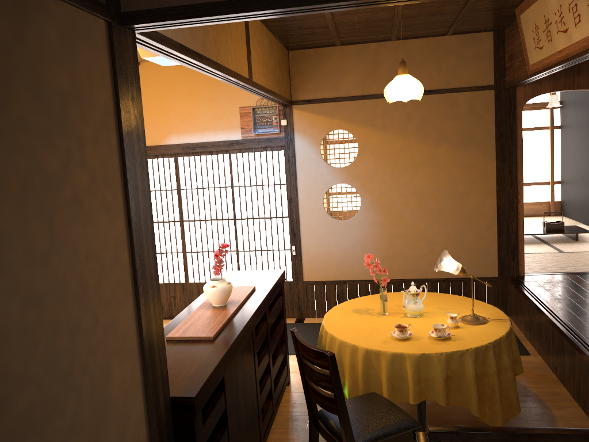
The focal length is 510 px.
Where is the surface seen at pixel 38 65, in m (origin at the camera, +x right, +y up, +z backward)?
(-0.70, 0.39, -1.40)

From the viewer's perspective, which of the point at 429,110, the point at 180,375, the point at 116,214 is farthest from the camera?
the point at 429,110

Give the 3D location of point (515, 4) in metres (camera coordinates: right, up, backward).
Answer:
(1.85, 1.69, -4.28)

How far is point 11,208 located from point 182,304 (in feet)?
16.8

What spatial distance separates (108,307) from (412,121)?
4.41 m

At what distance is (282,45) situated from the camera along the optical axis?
207 inches

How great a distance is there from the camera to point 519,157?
5367 mm

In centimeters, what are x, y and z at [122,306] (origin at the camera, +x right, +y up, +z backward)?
(-60, -35, -179)

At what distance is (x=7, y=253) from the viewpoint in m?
1.25

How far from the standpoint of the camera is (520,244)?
5.47 metres

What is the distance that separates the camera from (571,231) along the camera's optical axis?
284 inches

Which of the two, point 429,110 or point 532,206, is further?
point 532,206

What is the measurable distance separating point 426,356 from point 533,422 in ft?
3.63

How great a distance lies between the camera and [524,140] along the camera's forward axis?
13245mm

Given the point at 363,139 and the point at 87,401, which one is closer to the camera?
the point at 87,401

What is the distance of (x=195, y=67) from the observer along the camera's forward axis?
2833mm

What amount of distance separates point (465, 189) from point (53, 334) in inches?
190

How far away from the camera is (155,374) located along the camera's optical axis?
199 cm

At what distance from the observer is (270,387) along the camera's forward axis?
3578 millimetres

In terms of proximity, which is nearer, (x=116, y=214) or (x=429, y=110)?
(x=116, y=214)

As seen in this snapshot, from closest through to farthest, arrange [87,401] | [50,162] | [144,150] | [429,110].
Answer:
1. [50,162]
2. [87,401]
3. [144,150]
4. [429,110]

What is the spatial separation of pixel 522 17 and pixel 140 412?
417 centimetres

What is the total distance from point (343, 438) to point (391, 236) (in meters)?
3.30
